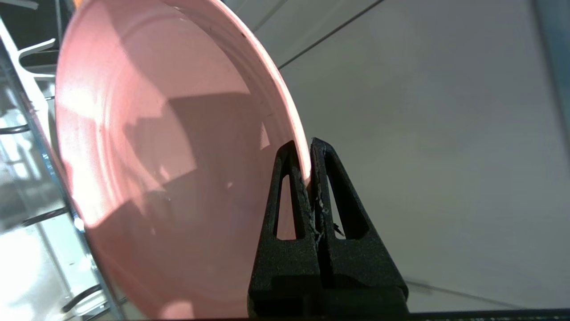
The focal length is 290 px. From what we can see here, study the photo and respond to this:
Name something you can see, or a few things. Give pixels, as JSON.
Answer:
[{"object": "pink plate", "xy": [169, 156]}]

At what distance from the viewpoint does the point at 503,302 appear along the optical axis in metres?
0.293

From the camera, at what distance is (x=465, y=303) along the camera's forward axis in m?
0.328

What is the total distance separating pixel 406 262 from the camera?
37.1 centimetres
